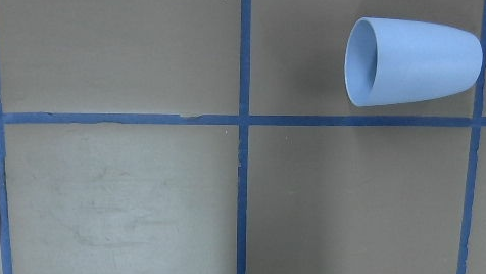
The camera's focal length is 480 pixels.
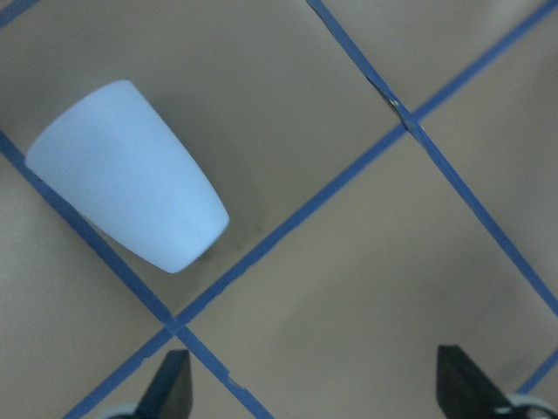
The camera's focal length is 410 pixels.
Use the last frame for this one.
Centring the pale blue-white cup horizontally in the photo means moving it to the right.
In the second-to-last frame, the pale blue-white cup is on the right.
